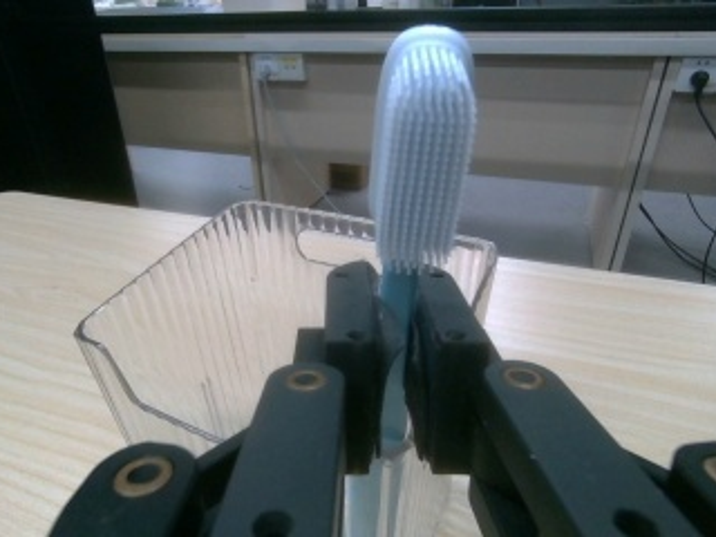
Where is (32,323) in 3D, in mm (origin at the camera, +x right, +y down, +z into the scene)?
(-227, 38, 328)

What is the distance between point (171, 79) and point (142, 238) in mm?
1397

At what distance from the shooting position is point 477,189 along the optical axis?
7.410ft

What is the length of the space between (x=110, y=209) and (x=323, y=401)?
0.518 metres

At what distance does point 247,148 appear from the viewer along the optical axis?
1664mm

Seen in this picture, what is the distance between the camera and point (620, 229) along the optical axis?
4.660 feet

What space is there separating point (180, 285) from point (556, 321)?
24.5cm

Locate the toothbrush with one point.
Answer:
(421, 146)

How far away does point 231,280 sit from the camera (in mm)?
204

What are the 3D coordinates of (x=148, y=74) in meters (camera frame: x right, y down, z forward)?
(-0.722, -0.668, 1.643)

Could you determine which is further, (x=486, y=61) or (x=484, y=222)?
(x=484, y=222)

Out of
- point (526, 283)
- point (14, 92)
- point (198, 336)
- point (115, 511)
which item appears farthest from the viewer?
point (14, 92)

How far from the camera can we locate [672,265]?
5.272 feet

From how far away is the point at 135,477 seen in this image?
0.181ft

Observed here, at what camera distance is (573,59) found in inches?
48.48

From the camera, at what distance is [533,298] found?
1.133 ft

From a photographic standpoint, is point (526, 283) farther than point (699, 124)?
No

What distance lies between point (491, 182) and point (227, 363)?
7.452ft
